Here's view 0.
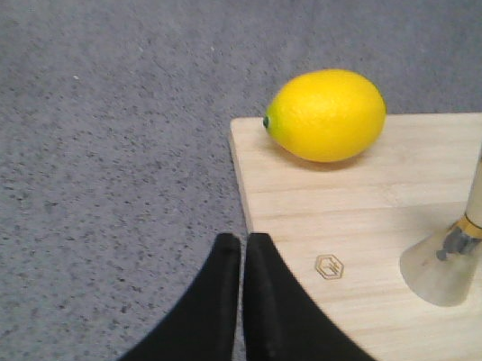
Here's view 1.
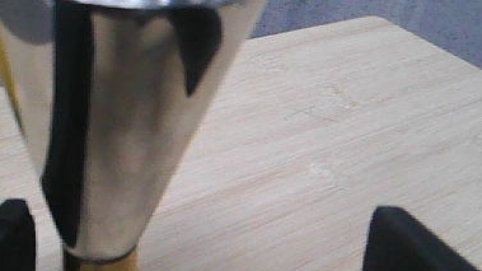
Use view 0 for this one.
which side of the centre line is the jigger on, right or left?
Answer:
right
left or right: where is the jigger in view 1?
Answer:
left
